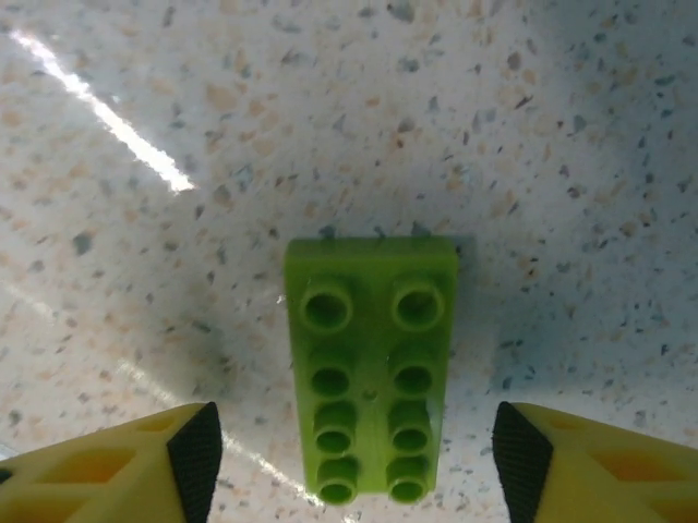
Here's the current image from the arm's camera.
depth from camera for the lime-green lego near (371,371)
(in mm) 85 mm
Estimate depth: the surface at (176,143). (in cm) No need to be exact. 8 cm
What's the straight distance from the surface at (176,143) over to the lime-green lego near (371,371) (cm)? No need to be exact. 6 cm
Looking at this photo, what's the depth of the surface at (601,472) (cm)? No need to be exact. 6 cm
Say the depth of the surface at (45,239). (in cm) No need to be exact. 8 cm
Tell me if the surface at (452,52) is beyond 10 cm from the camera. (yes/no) No
